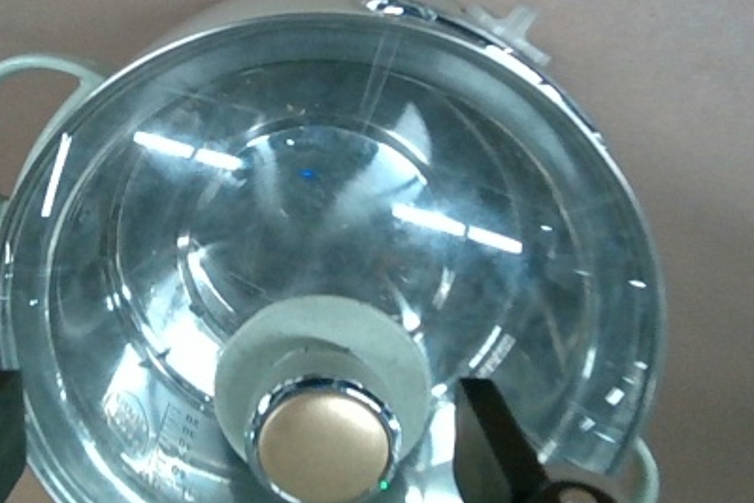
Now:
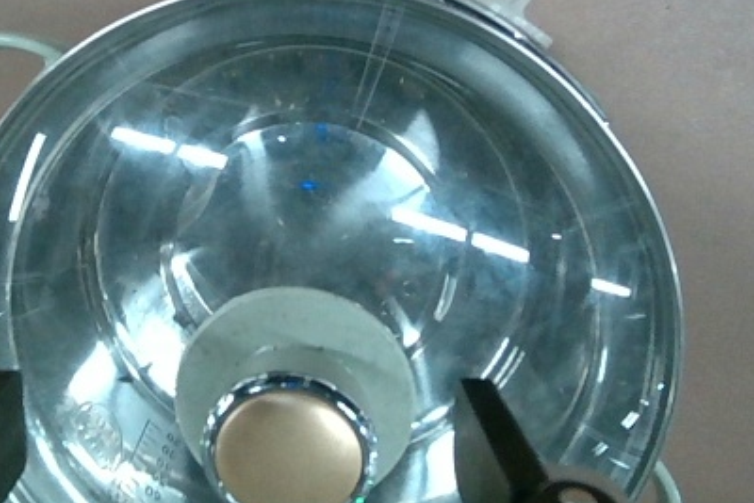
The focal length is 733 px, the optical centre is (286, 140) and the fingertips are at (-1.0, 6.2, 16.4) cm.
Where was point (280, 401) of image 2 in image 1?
[315, 400]
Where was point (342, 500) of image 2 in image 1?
[370, 483]
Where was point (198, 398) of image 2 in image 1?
[238, 396]
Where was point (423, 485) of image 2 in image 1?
[429, 452]
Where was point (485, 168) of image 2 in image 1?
[479, 167]
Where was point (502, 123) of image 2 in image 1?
[500, 134]
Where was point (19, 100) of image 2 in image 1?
[59, 120]
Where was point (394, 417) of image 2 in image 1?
[413, 408]
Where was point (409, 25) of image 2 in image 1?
[416, 49]
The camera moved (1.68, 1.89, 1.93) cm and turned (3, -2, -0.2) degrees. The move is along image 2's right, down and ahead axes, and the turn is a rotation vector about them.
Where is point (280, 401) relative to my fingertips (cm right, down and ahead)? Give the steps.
Same point in image 1: (315, 400)
Lens distortion: small
With the camera's turn undone = (315, 400) rotated by (-3, 2, 0.2) degrees = (341, 445)
Disparity in x = 341 - 280 = 61 px
Pixels from centre = 341 - 286 = 55 px
Depth = (focal length * move right - pixels from centre * move ahead) / disparity = (733 * 1.68 - 55 * 1.93) / 61 = (1231.44 - 106.15) / 61 = 1125.29 / 61 = 18.4 cm
Right of the camera = (x - centre x) * depth / focal length = (280 - 286) * 18.4 / 733 = -0.2 cm
Down from the camera = (y - centre y) * depth / focal length = (401 - 140) * 18.4 / 733 = 6.6 cm
From the fingertips = (right, down, depth) - fingertips = (-0.2, 6.6, 18.4) - (-1.0, 6.2, 16.4) = (0.8, 0.4, 2.0) cm
Would closing now pinch that exact spot? no
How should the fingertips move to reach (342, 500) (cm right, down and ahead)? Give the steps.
Same point in image 1: (370, 483)
Lens distortion: small
With the camera's turn undone = (370, 483) rotated by (-3, 2, 0.2) degrees = (397, 533)
Disparity in x = 397 - 342 = 55 px
Pixels from centre = 397 - 286 = 111 px
Depth = (focal length * move right - pixels from centre * move ahead) / disparity = (733 * 1.68 - 111 * 1.93) / 55 = (1231.44 - 214.23) / 55 = 1017.21 / 55 = 18.5 cm
Right of the camera = (x - centre x) * depth / focal length = (342 - 286) * 18.5 / 733 = 1.4 cm
Down from the camera = (y - centre y) * depth / focal length = (500 - 140) * 18.5 / 733 = 9.1 cm
From the fingertips = (right, down, depth) - fingertips = (1.4, 9.1, 18.5) - (-1.0, 6.2, 16.4) = (2.4, 2.9, 2.1) cm
Would closing now pinch that exact spot? no
